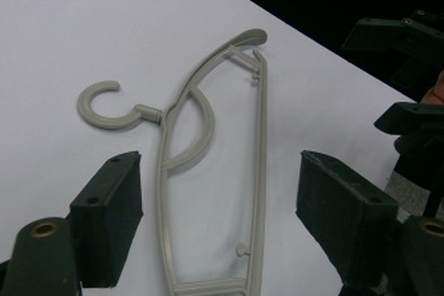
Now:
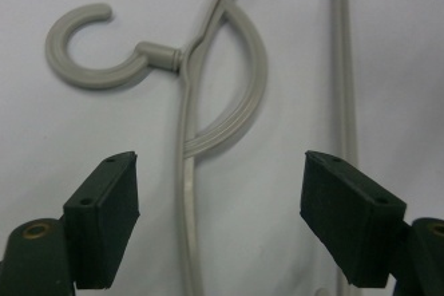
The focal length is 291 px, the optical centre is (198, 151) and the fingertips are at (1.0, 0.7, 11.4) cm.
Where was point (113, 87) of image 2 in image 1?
[118, 129]
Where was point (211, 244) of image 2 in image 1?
[176, 224]
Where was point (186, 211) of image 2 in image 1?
[162, 205]
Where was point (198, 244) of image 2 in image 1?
[169, 226]
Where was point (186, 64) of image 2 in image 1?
[165, 119]
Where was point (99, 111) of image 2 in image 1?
[108, 142]
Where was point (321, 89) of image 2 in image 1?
[248, 140]
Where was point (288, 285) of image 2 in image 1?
[223, 249]
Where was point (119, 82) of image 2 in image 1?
[122, 126]
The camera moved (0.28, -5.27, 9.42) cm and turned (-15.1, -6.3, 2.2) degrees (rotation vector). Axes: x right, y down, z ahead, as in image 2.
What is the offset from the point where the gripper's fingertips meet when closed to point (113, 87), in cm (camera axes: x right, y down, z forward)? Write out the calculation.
Same point in image 1: (118, 129)
Lens distortion: small
Without the rotation = (118, 129) rotated by (15.1, 6.3, -2.2) degrees = (146, 53)
Shift in y = 53 − 87 = -34 px
Pixels from centre = 53 − 151 = -98 px
Depth = (focal length × move down − pixels from centre × move ahead) / shift = (291 × (-5.27) − (-98) × 9.42) / (-34) = (-1533.57 − (-923.16)) / (-34) = -610.41 / (-34) = 18.0 cm
Right of the camera = (x − centre x) × depth / focal length = (113 − 198) × 18.0 / 291 = -5.3 cm
Down from the camera = (y − centre y) × depth / focal length = (87 − 151) × 18.0 / 291 = -4.0 cm
Offset = (right, down, depth) − fingertips = (-5.3, -4.0, 18.0) − (1.0, 0.7, 11.4) = (-6.3, -4.7, 6.6) cm
Between the fingers? no
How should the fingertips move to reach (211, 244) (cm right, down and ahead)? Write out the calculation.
Same point in image 1: (176, 224)
Lens distortion: small
Without the rotation = (176, 224) rotated by (15.1, 6.3, -2.2) degrees = (210, 146)
Shift in y = 146 − 244 = -98 px
Pixels from centre = 146 − 151 = -5 px
Depth = (focal length × move down − pixels from centre × move ahead) / shift = (291 × (-5.27) − (-5) × 9.42) / (-98) = (-1533.57 − (-47.1)) / (-98) = -1486.47 / (-98) = 15.2 cm
Right of the camera = (x − centre x) × depth / focal length = (211 − 198) × 15.2 / 291 = 0.7 cm
Down from the camera = (y − centre y) × depth / focal length = (244 − 151) × 15.2 / 291 = 4.9 cm
Offset = (right, down, depth) − fingertips = (0.7, 4.9, 15.2) − (1.0, 0.7, 11.4) = (-0.3, 4.2, 3.8) cm
Between the fingers? no
